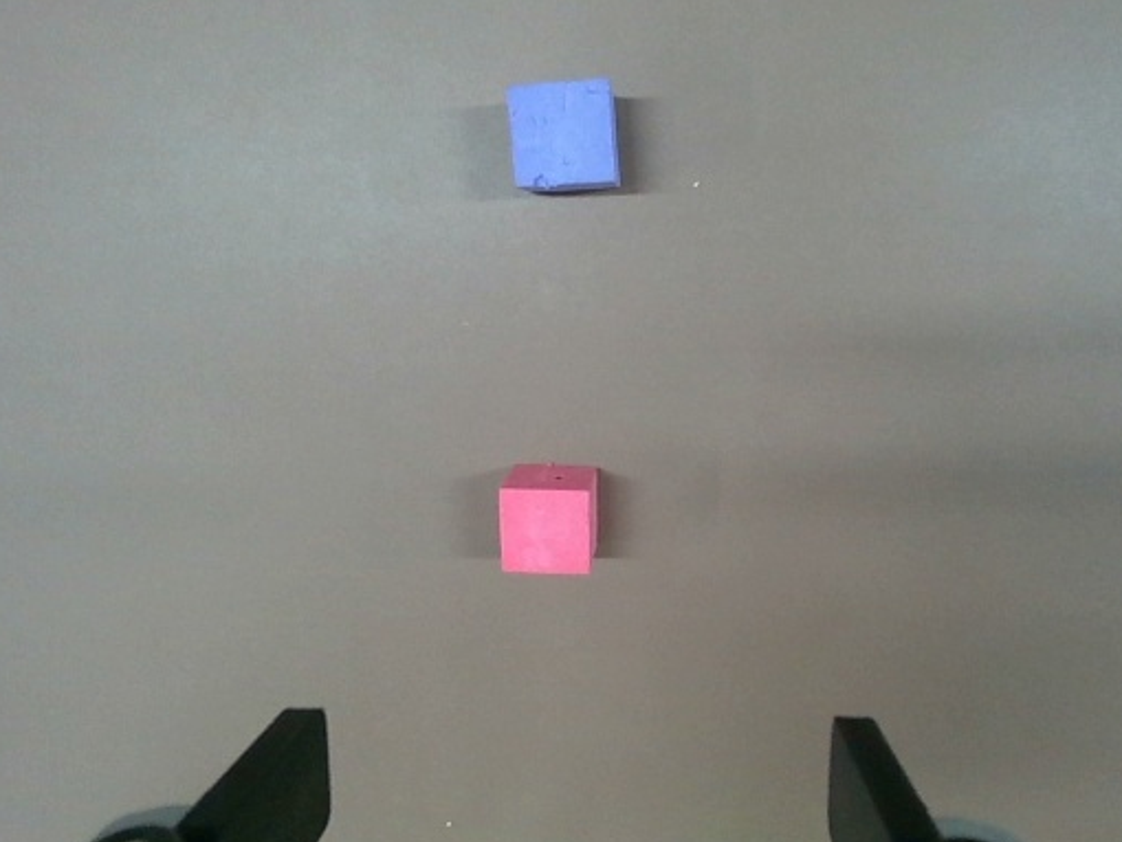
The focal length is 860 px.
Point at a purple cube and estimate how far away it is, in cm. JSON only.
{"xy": [562, 137], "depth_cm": 50.7}
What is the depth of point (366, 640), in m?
0.653
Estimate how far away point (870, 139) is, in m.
0.554
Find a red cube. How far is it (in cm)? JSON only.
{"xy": [548, 519], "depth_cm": 56.3}
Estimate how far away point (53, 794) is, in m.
0.696
